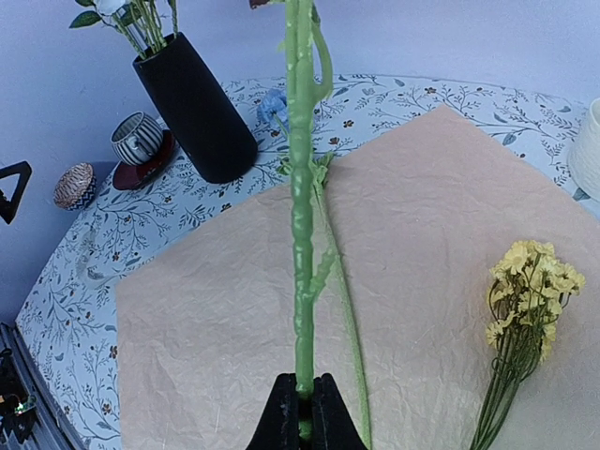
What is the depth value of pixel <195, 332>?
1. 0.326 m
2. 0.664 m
1.
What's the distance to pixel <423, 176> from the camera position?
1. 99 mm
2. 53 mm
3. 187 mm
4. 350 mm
4.
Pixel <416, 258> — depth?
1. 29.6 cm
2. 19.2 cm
1.
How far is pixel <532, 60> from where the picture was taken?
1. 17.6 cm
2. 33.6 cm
2.
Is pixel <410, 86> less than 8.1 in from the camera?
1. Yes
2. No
2.
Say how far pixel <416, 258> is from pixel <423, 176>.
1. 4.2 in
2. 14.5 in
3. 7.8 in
1.
